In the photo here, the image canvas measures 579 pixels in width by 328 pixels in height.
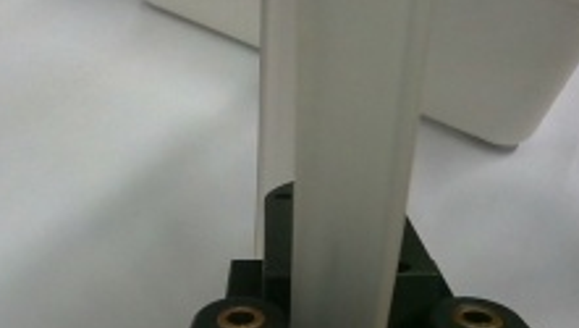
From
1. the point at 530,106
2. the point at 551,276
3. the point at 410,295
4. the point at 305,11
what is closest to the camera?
the point at 305,11

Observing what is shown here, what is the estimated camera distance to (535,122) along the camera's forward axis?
0.315m

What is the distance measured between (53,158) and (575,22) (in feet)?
0.823

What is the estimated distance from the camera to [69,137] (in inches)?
11.10

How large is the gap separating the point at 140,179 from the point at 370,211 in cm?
21.7

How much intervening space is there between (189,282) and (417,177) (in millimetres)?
136

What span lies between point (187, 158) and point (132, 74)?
7.7 cm

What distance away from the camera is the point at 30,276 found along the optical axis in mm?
219

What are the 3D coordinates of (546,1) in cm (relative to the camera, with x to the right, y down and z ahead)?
(11.6, -7.3, 26.6)

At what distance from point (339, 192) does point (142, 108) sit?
10.19 inches

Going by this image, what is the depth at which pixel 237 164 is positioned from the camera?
287 millimetres

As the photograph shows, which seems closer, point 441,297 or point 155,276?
point 441,297

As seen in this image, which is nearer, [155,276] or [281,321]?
[281,321]

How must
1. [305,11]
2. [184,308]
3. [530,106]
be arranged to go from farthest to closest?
[530,106] > [184,308] > [305,11]

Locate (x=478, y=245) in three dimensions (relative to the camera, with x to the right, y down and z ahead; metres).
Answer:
(0.090, 0.039, 0.272)

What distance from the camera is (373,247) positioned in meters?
0.068

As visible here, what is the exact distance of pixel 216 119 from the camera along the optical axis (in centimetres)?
31.0

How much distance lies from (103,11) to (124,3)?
0.65 inches

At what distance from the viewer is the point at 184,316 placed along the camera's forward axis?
0.712ft

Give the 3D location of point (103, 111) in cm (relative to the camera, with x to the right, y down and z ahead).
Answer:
(-9.8, -2.7, 30.1)

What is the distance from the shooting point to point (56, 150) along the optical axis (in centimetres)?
27.4

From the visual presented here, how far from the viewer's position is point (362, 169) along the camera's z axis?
6.4cm

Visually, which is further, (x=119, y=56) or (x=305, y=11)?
(x=119, y=56)
